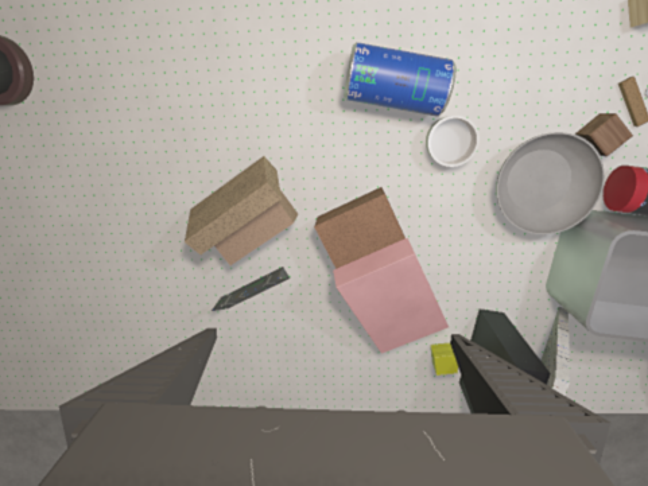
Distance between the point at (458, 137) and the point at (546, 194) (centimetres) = 14
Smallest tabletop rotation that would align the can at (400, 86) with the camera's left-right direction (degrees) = 10
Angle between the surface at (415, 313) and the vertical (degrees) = 68
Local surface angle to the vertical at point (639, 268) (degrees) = 90
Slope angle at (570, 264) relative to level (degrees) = 90
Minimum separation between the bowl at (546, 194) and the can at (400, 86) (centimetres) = 10
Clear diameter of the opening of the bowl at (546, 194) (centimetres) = 13
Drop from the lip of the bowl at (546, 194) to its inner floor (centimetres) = 3
